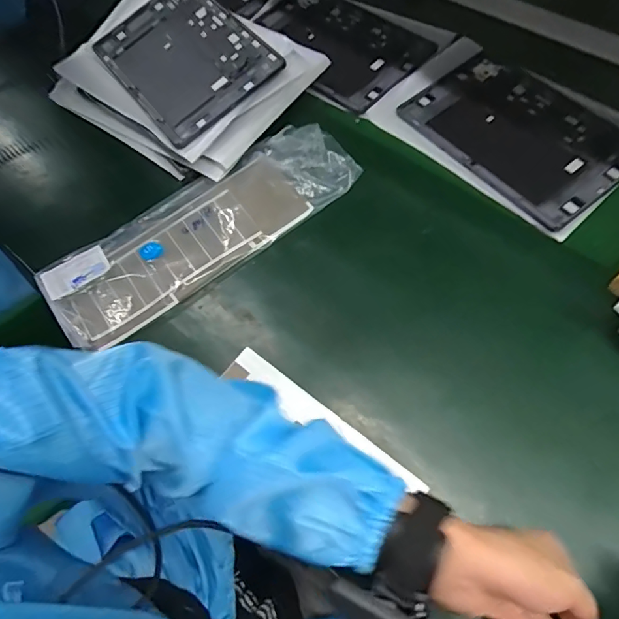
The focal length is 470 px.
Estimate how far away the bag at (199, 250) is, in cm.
54.2
